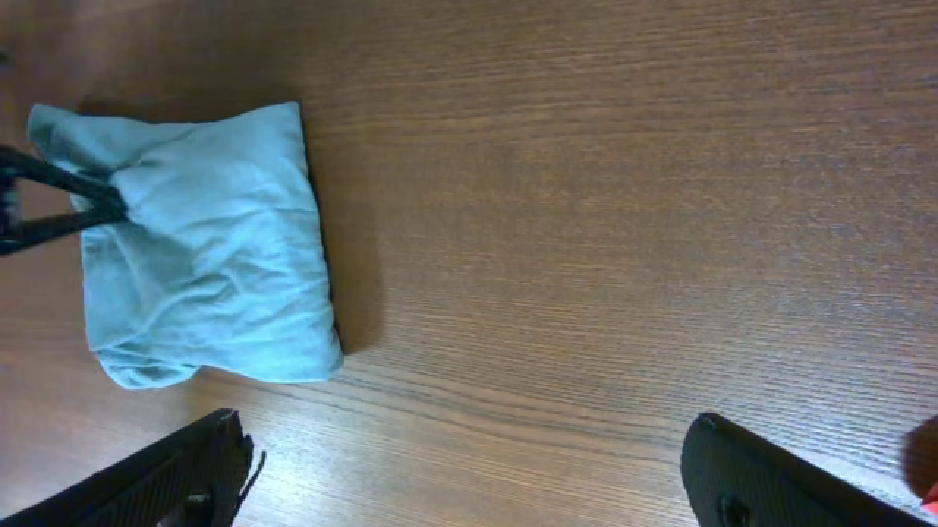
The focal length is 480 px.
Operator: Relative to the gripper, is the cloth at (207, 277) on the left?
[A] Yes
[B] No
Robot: A
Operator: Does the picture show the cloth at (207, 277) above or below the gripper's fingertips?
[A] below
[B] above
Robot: B
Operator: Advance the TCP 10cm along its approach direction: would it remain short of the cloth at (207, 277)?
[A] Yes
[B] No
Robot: A
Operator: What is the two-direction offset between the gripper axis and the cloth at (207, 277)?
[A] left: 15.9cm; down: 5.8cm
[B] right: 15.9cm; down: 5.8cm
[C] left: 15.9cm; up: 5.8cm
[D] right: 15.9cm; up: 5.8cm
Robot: A
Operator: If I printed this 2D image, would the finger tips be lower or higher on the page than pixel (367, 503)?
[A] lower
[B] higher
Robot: B
